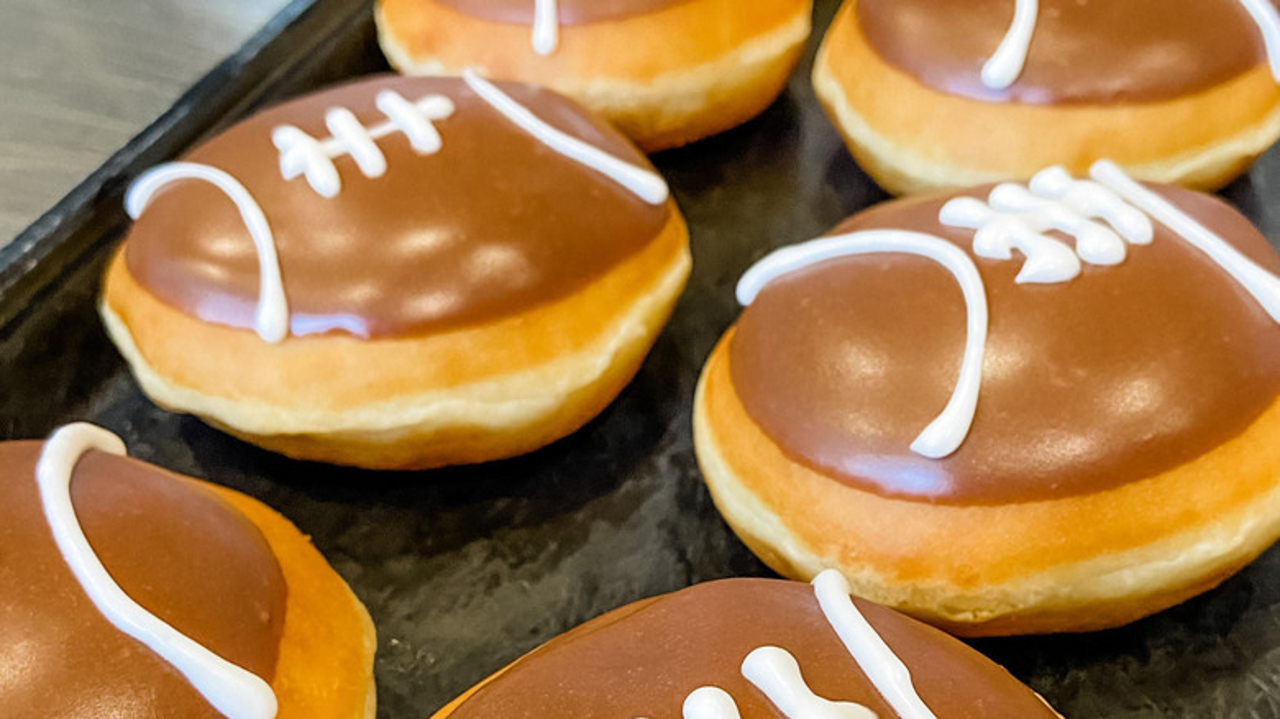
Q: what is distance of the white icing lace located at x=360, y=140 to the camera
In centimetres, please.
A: 28.9 centimetres
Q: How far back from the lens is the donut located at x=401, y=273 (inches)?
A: 10.9 inches
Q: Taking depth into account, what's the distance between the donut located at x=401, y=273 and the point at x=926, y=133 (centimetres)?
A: 10.4 centimetres
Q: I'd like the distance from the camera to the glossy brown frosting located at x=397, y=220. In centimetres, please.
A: 28.0 centimetres
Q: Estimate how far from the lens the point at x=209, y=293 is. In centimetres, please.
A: 28.0 centimetres
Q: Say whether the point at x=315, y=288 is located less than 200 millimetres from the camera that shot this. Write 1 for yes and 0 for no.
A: 0
